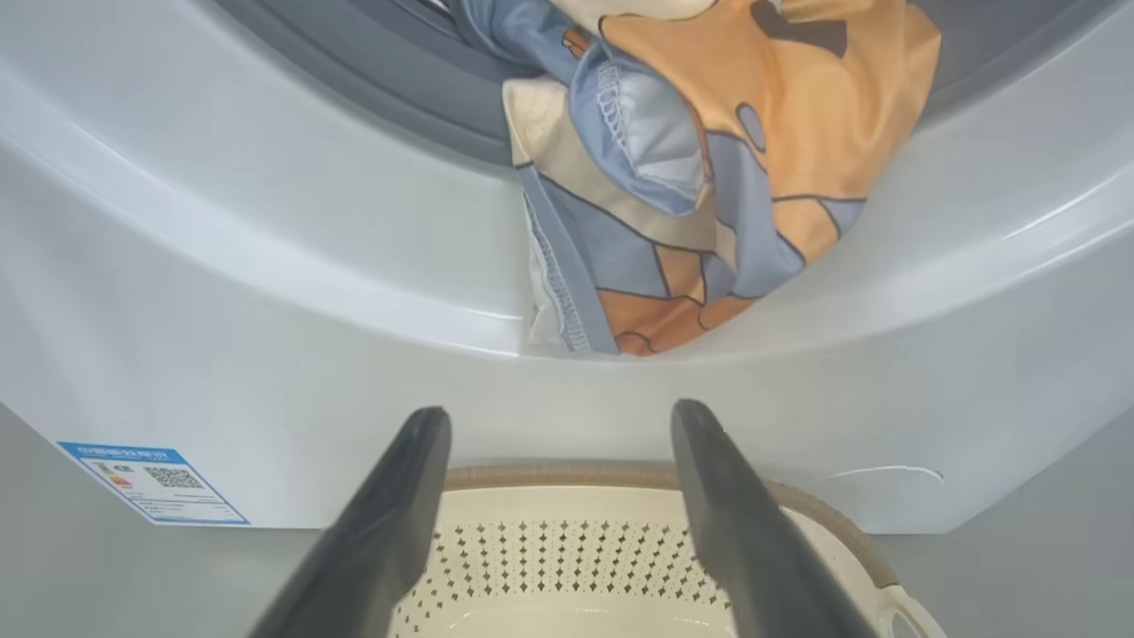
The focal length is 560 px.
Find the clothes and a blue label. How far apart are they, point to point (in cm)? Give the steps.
Clothes: at (715, 136), depth ≈ 13.8 cm
Blue label: at (152, 480), depth ≈ 31.6 cm
Difference in the image plane ≈ 30.9 cm
Depth difference = 31.6 − 13.8 = 17.8 cm
Straight-line distance = √(difference in the image plane² + depth difference²) = √(30.9² + 17.8²) = 35.7 cm
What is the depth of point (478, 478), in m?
0.294
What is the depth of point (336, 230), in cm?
20.5
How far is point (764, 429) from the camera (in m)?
0.282
